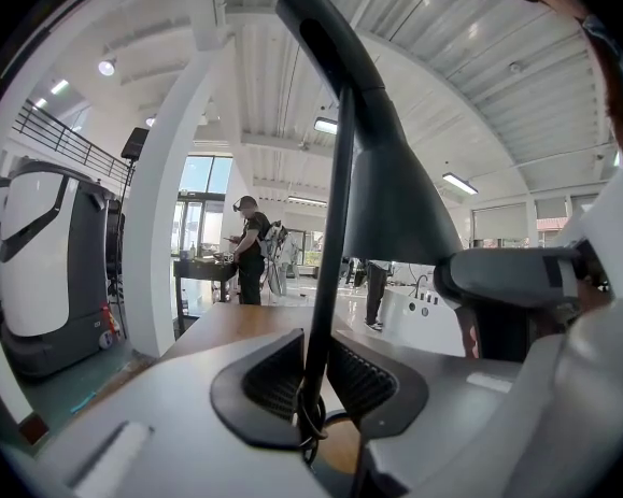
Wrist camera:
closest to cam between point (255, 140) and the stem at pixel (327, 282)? The stem at pixel (327, 282) sits closer.
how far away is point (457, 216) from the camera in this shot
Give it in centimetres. 370.6 cm.
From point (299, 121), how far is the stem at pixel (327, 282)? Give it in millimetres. ~2718 mm
